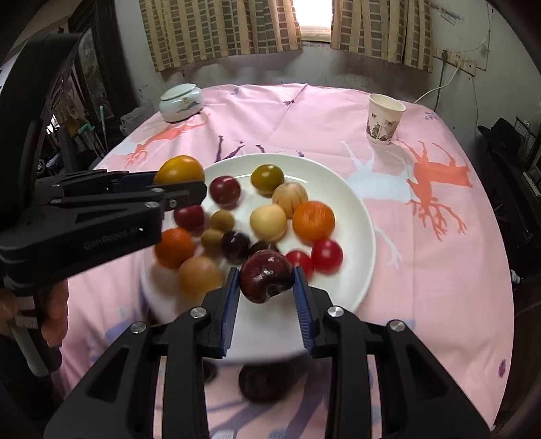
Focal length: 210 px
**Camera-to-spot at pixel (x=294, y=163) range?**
approximately 0.272 m

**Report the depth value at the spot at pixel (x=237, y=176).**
approximately 0.286 m

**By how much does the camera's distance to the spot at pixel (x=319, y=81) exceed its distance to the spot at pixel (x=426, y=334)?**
approximately 0.731 m

